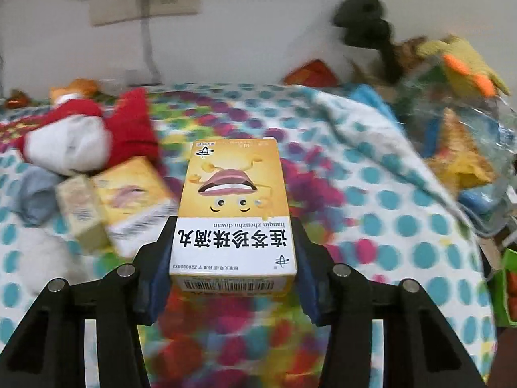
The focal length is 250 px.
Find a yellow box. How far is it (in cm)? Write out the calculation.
Location: (235, 209)
Endpoints: (178, 218), (289, 215)
Size in pixels = sqrt((289 - 178)^2 + (218 - 215)^2) = 111 px
True size: about 4.9 cm
Distance from the camera = focal length * true size / size in pixels = 250 * 4.9 / 111 = 11.0 cm
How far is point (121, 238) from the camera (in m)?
0.142
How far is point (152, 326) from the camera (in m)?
0.125
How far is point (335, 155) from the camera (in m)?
0.252
